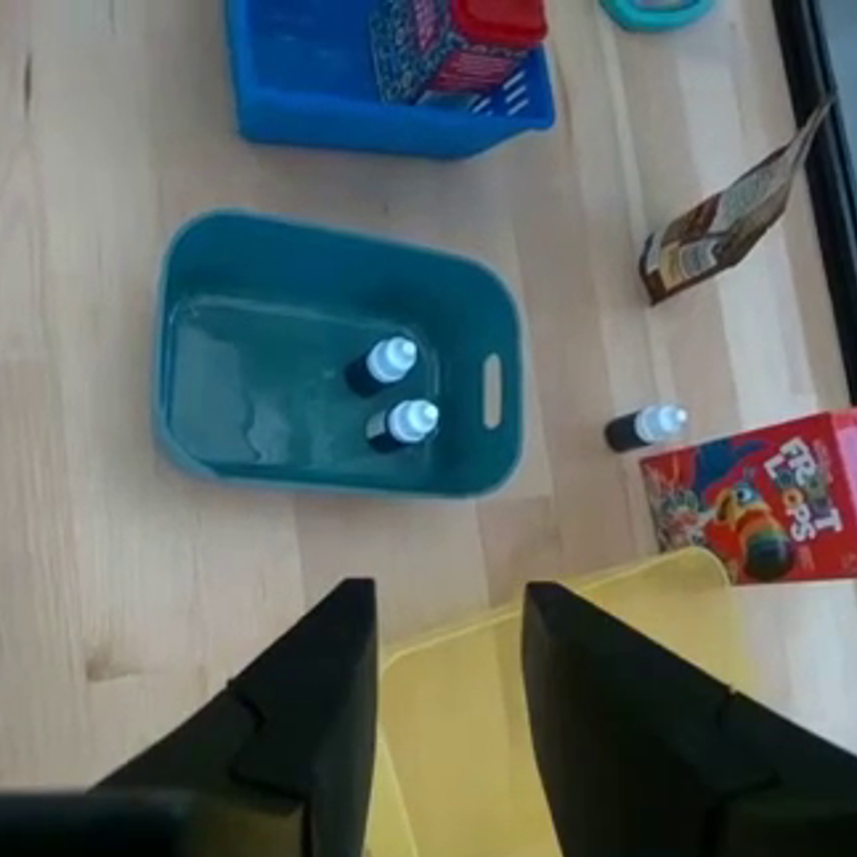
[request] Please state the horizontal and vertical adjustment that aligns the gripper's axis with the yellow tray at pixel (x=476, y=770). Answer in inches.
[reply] right: 1.4in, down: 8.5in
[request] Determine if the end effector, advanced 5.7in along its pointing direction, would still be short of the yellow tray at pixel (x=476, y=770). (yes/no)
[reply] yes
